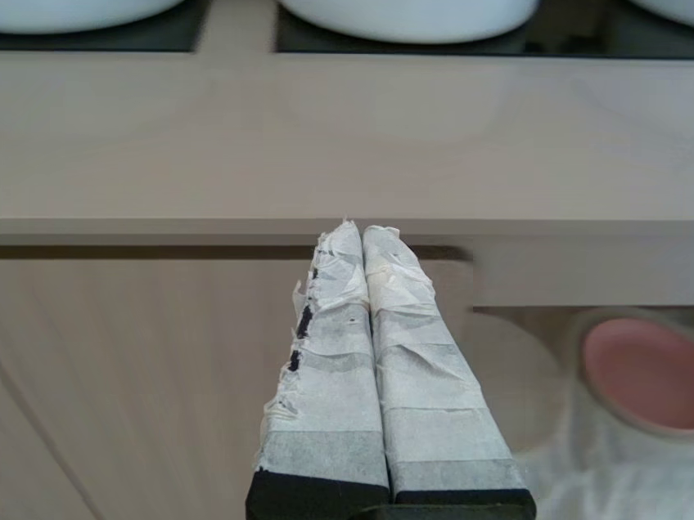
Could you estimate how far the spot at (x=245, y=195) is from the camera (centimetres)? 38.1 centimetres or so.
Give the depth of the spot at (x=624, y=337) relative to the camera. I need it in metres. Somewhere near 0.863 metres.
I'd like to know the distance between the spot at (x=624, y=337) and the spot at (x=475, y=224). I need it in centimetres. Looks like 61.1 centimetres.
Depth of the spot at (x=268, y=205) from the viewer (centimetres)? Close to 37.5 centimetres.
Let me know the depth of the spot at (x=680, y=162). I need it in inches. Close to 17.9 inches.
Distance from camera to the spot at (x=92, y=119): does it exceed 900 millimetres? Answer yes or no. No
